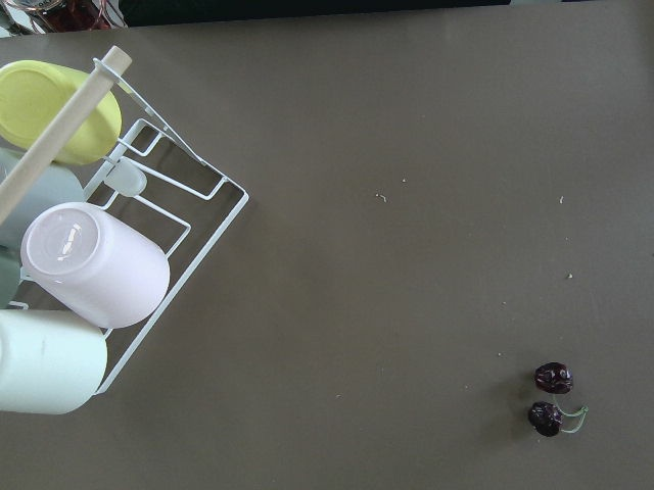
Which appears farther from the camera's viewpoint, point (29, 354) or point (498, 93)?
point (498, 93)

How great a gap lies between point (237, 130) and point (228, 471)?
0.32 m

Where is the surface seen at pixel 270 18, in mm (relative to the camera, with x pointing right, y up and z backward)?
(-58, 232, -482)

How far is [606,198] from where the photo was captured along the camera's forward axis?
1.446 ft

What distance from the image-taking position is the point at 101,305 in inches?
12.39

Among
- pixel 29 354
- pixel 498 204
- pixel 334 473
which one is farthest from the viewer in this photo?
pixel 498 204

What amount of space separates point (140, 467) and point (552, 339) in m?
0.38

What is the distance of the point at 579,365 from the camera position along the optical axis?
1.374 feet

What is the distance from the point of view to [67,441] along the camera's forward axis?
1.391ft

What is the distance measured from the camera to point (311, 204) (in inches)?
17.73

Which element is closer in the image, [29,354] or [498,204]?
[29,354]

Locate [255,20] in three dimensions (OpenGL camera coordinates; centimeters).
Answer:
(-7.3, 23.0, -48.2)

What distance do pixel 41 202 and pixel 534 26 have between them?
0.47 metres

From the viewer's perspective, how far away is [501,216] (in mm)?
442

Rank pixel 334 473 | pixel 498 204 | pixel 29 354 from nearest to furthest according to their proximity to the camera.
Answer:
pixel 29 354 < pixel 334 473 < pixel 498 204

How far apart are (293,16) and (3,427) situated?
47.7 cm

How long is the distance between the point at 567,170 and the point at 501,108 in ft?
0.28

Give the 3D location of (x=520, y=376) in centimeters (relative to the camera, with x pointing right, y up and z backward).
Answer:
(17.0, -11.4, -41.9)

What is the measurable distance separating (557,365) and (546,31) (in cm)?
32.2

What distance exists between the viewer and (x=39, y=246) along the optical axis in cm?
28.6

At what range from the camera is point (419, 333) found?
428 millimetres

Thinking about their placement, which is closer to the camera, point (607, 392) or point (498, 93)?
point (607, 392)

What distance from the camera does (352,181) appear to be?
0.45 metres
